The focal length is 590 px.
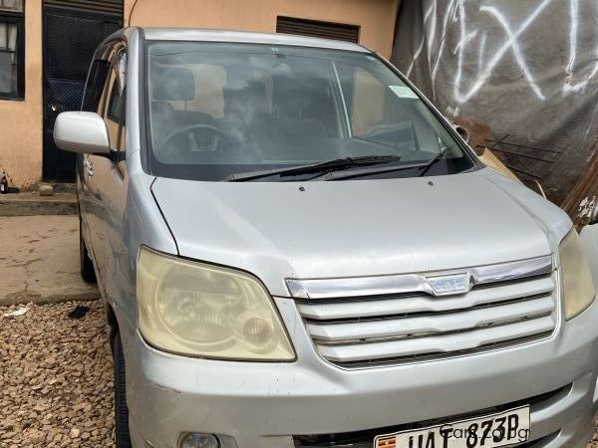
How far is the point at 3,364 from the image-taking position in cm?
350

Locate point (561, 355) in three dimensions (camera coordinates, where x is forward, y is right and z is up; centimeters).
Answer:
(204, 91, -46)

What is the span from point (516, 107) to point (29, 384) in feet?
17.7

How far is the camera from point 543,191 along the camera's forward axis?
5789mm

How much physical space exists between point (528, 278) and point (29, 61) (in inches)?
259

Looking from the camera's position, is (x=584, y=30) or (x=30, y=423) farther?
(x=584, y=30)

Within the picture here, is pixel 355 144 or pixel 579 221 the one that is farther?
pixel 579 221

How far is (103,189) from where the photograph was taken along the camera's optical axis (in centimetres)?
297

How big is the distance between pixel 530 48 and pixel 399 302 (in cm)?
540

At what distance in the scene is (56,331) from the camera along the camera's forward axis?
400 centimetres

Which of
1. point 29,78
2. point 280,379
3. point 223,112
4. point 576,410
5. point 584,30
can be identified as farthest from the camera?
point 29,78

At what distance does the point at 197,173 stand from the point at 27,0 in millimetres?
5595

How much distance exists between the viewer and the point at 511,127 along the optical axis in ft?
21.0

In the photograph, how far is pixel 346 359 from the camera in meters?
1.77

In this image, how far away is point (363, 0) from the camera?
8156 mm

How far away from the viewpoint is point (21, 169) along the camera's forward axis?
281 inches

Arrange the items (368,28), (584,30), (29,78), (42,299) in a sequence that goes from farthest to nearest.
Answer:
1. (368,28)
2. (29,78)
3. (584,30)
4. (42,299)

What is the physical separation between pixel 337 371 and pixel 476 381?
48 cm

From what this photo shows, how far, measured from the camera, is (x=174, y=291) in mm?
1827

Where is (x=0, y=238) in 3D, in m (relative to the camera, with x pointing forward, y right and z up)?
(5.82, -2.94, -0.14)

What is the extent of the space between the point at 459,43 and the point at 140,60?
536 centimetres

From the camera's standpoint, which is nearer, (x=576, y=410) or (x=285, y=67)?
(x=576, y=410)

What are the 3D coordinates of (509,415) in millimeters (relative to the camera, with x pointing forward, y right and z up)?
(1976, 705, -642)
